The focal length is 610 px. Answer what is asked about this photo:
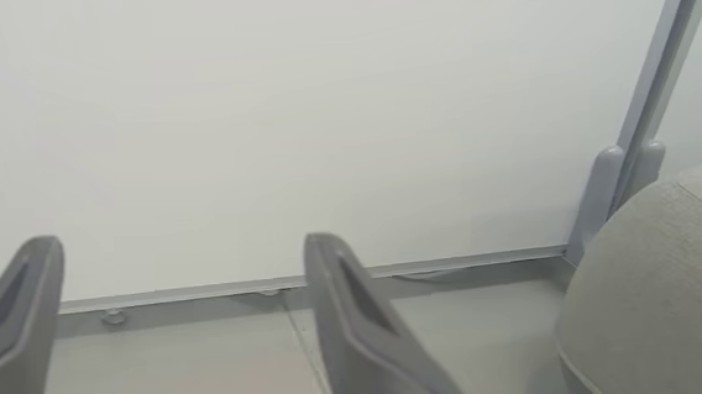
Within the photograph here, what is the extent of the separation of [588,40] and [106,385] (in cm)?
74.7

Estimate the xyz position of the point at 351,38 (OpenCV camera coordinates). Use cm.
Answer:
(0.0, -18.1, 71.5)

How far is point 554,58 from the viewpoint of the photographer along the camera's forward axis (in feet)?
2.78

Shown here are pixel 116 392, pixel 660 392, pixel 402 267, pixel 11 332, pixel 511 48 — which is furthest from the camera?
pixel 402 267

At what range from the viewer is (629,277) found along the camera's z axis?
0.65 meters

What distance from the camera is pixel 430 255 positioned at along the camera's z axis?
94.5cm

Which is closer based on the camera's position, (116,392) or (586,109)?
(116,392)

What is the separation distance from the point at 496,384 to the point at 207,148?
46.4 cm

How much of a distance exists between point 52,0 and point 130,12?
80 millimetres

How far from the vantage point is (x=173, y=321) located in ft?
2.76

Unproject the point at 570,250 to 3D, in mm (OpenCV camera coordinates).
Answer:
(322, 80, 1042)

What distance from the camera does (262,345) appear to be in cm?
82.7

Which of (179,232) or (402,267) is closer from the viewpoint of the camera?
(179,232)

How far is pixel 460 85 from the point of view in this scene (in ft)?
2.66

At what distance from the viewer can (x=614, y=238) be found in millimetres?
677

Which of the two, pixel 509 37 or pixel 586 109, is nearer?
pixel 509 37

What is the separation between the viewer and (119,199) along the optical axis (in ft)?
2.28

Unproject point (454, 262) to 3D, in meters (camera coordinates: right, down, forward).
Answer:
(0.145, 0.096, 0.971)

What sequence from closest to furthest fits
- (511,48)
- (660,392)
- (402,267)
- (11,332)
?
1. (11,332)
2. (660,392)
3. (511,48)
4. (402,267)

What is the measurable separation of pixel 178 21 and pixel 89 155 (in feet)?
0.60

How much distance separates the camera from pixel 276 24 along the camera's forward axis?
666mm

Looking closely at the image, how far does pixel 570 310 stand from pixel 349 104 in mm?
327

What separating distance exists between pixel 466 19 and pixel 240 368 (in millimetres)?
511
